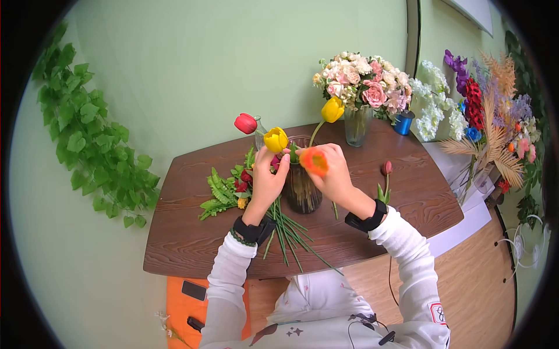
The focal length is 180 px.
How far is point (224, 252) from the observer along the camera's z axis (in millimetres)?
329

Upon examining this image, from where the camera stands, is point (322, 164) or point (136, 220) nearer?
point (322, 164)

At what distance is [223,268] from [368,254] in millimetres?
355

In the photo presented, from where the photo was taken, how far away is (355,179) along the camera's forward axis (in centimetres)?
54.6

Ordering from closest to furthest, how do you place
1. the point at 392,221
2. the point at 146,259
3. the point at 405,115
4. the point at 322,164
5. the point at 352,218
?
1. the point at 322,164
2. the point at 392,221
3. the point at 352,218
4. the point at 146,259
5. the point at 405,115

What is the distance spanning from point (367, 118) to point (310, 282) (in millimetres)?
560

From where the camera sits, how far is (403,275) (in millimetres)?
254

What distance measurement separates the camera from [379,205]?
0.298 metres

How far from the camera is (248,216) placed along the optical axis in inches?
13.19

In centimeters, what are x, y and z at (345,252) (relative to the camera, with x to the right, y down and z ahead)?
(16.4, 18.0, 41.9)

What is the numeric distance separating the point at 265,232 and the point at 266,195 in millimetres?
101

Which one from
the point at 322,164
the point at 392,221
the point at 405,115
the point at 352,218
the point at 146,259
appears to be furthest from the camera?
the point at 405,115

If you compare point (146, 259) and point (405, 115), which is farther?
point (405, 115)

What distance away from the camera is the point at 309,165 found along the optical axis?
24.0 cm

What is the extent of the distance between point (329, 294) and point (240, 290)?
0.938 feet

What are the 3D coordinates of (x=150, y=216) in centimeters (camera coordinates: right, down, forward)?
(-64.2, 16.3, 67.8)

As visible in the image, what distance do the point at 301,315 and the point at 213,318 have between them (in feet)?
0.990

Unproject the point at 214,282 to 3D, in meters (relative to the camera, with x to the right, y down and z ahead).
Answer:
(-0.142, 0.208, 0.312)

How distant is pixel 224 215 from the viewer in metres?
0.547

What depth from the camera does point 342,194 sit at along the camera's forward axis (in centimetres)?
30.1

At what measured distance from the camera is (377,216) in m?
0.292

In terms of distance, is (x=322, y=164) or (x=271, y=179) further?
(x=271, y=179)

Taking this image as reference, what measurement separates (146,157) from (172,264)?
44.2 centimetres
